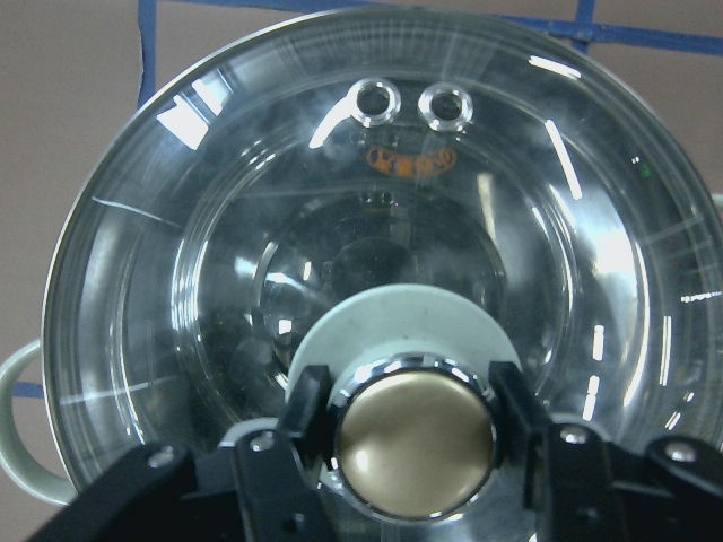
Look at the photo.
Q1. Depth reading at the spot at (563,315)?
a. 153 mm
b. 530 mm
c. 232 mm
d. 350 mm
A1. c. 232 mm

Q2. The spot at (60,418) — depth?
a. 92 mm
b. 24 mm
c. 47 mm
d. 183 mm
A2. d. 183 mm

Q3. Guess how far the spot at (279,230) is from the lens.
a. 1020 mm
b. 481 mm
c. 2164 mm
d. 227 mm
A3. d. 227 mm

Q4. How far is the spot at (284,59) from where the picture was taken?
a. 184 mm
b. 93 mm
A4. a. 184 mm

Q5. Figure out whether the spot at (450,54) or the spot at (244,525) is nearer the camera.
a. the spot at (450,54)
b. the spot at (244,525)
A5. b. the spot at (244,525)

